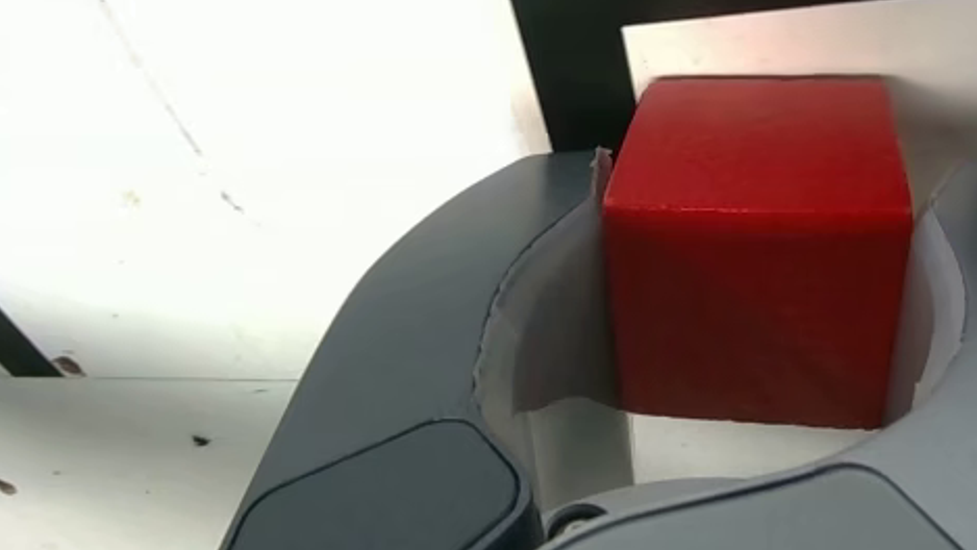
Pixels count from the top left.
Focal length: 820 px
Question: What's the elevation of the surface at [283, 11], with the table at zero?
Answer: Its height is 0.0 cm.

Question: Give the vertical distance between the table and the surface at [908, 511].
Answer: It's 9.1 cm up.

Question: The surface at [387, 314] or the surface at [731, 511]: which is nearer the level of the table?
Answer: It's the surface at [387, 314].

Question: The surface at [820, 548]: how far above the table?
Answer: Its height is 9.5 cm.

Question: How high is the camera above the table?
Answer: It's 12.5 cm up.

